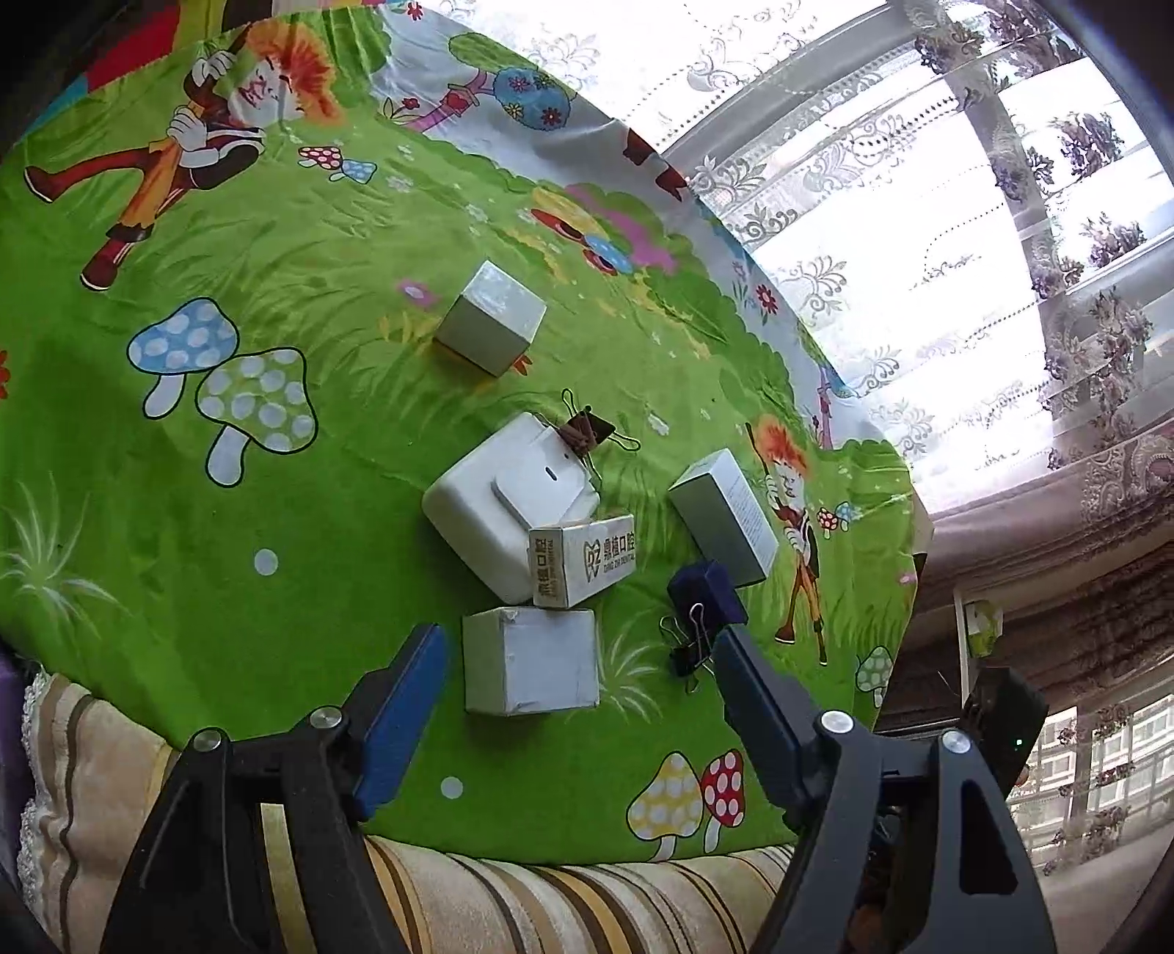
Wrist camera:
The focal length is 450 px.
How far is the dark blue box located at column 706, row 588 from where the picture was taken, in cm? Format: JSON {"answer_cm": 25}
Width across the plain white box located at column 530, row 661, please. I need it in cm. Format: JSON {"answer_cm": 5}
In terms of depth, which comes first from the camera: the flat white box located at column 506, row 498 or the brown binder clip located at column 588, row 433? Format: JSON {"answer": "flat white box"}
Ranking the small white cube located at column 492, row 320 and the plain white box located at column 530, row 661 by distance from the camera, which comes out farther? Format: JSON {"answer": "small white cube"}
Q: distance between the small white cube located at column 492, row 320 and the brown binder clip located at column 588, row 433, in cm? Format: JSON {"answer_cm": 7}
